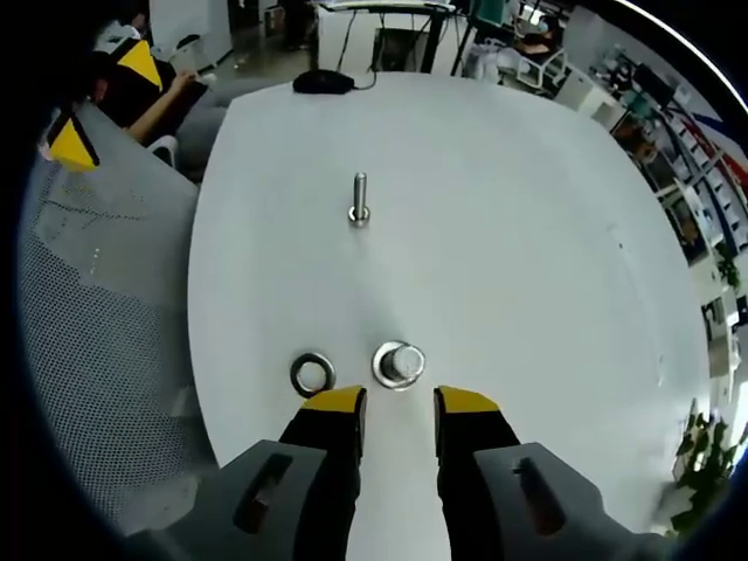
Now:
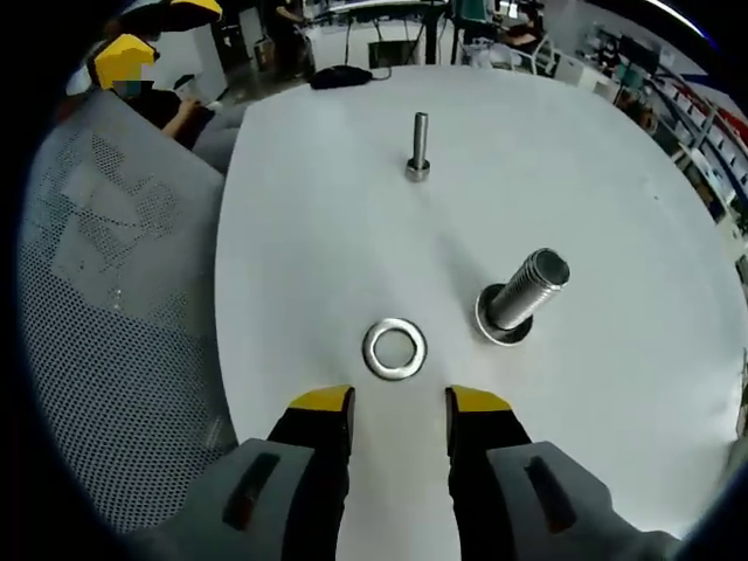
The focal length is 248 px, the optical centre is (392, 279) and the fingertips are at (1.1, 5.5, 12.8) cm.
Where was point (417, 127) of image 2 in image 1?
[357, 185]
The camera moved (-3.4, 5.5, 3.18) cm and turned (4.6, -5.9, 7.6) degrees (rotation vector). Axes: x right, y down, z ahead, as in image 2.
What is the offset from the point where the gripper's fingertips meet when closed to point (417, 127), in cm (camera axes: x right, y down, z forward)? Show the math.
Match in image 1: (357, 185)
Lens distortion: too large to triangulate
Depth by eye ≈ 15.2 cm
Right of the camera ≈ 1.8 cm
Down from the camera ≈ -10.8 cm
From the fingertips = (right, down, depth) - fingertips = (1.8, -10.8, 15.2) - (1.1, 5.5, 12.8) = (0.7, -16.3, 2.4) cm
If I closed now, would that point be between the fingertips? no
